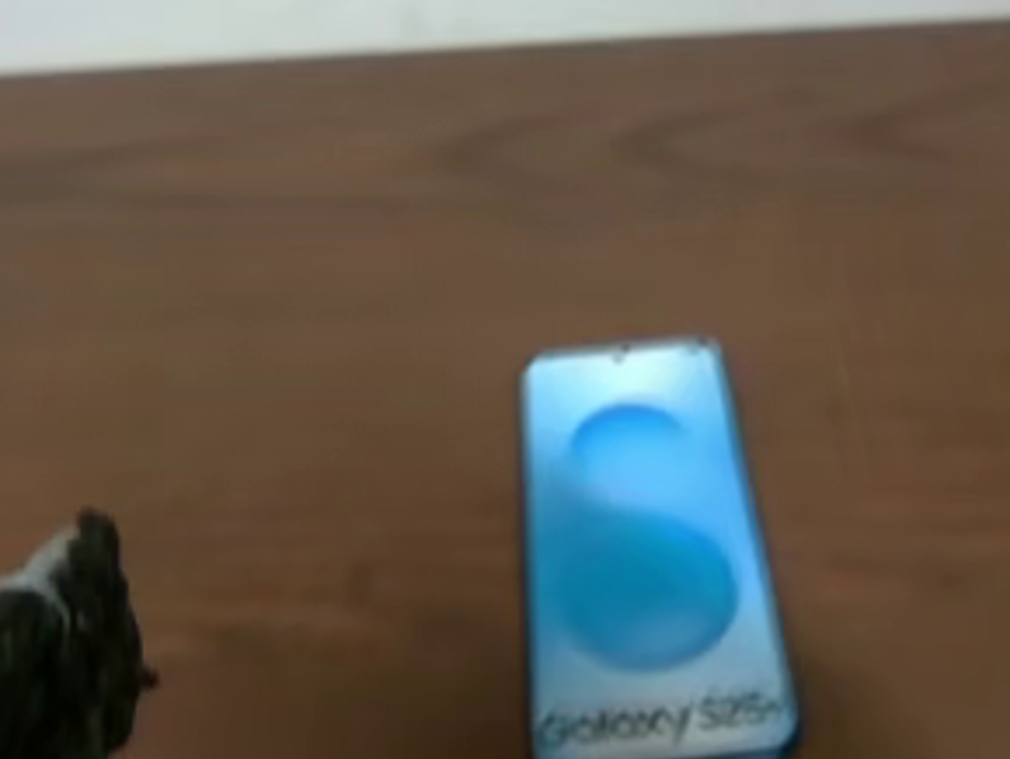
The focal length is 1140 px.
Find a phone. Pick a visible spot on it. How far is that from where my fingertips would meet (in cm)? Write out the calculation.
Where the fingertips would meet: at (607, 621), depth ≈ 9.5 cm
Phone: at (653, 617), depth ≈ 33.3 cm
Ahead = object depth − fingertip depth = 33.3 − 9.5 = 23.8 cm
Right of the fingertips ≈ 1.1 cm
Down from the fingertips ≈ 8.3 cm
Distance = √(ahead² + right² + down²) = √(23.8² + 1.1² + 8.3²) = 25.2 cm
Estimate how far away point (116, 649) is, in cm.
9.5
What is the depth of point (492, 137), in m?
0.545
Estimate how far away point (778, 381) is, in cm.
41.8
